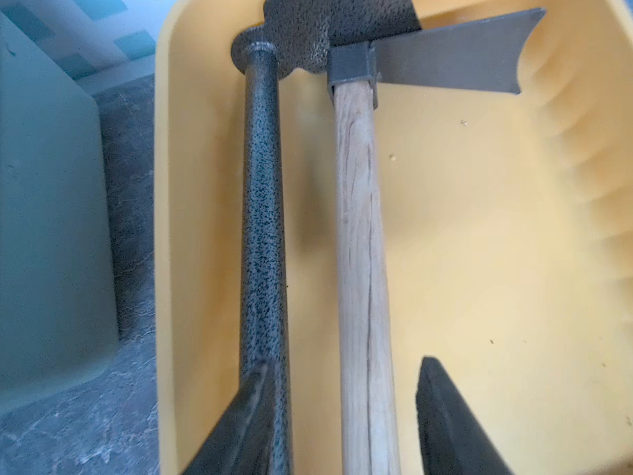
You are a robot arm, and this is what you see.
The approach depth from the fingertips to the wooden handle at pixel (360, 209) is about 9.5 cm.
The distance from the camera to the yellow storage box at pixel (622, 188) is 19.7 cm.
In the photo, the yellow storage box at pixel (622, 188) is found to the right of the gripper.
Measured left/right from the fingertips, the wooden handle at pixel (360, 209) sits 1.0 cm to the right.
